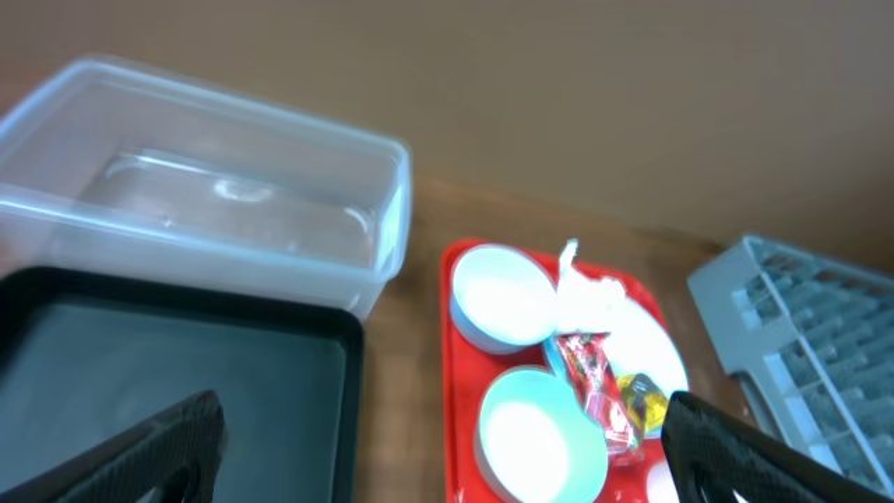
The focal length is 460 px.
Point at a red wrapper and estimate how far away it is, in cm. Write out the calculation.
Location: (579, 347)
Edges: (572, 334), (640, 457)
Span in pixels = √((640 - 572)² + (457 - 334)²) = 141 px
True span ≈ 12.7 cm
Distance from the camera = focal length · true span / span in pixels = 460 · 12.7 / 141 = 41.4 cm
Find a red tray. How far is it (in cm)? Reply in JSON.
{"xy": [472, 368], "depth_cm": 45.5}
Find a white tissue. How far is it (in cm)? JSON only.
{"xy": [591, 298], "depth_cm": 51.0}
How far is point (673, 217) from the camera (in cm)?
69.4
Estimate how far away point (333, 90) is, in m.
0.531
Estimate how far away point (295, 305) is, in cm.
39.7
